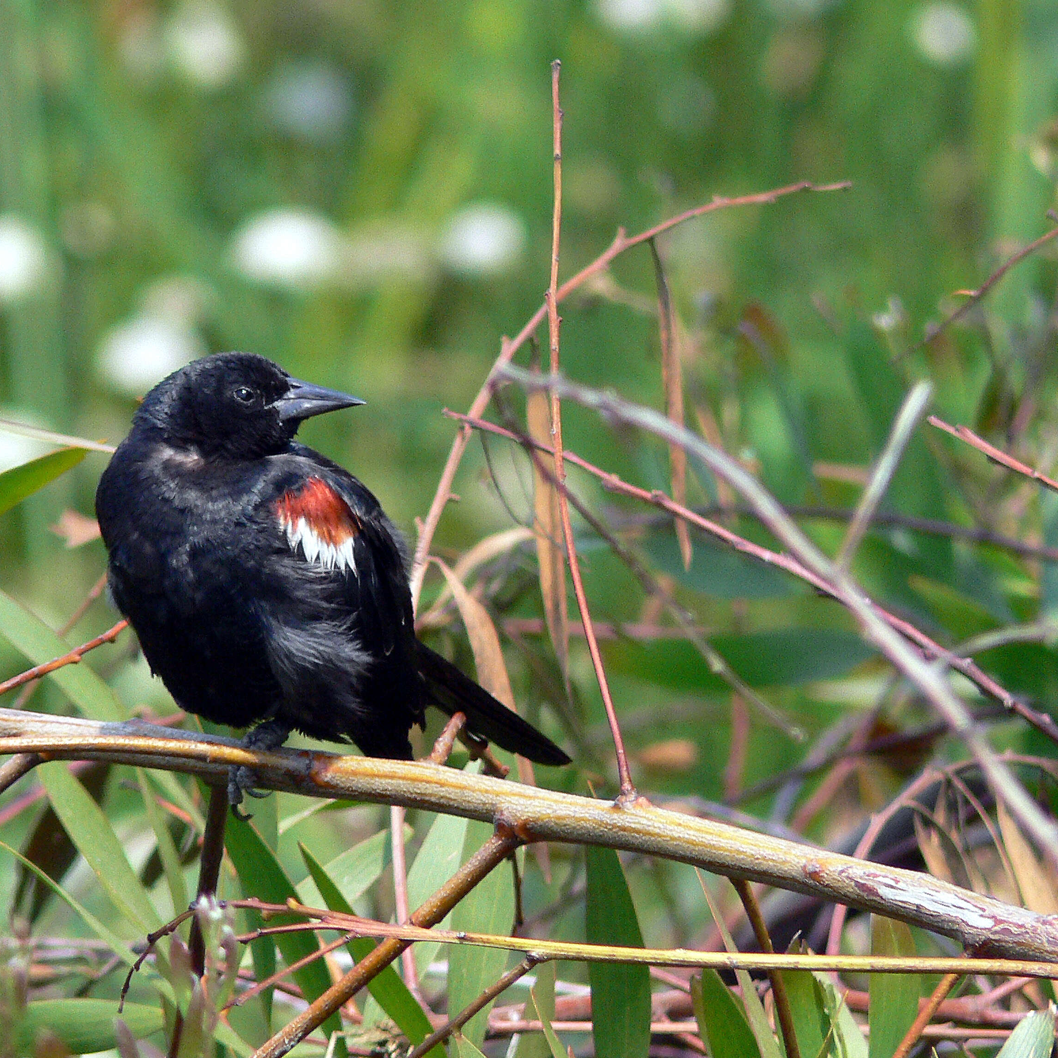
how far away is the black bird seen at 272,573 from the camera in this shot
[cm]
Roughly 67.5 centimetres

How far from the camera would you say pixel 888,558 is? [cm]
Roughly 76.6 centimetres

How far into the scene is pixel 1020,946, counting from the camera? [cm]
Roughly 49.1 centimetres

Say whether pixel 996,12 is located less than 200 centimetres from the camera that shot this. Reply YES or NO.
YES

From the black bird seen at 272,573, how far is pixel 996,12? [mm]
Roughly 504 millimetres

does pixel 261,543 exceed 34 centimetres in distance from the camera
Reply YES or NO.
YES

